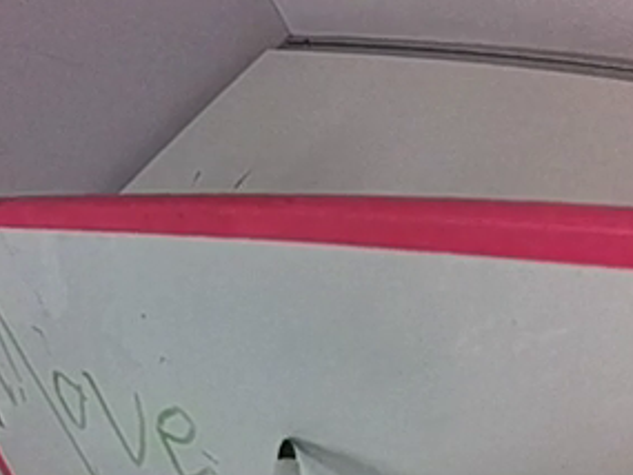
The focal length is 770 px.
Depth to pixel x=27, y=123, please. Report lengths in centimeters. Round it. 71 cm
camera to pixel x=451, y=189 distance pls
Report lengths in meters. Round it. 0.55 m
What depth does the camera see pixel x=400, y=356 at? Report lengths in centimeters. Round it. 11 cm
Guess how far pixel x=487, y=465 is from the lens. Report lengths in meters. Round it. 0.11 m
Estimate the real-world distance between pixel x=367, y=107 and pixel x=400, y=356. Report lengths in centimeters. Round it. 58 cm
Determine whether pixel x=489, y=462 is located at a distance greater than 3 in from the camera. Yes
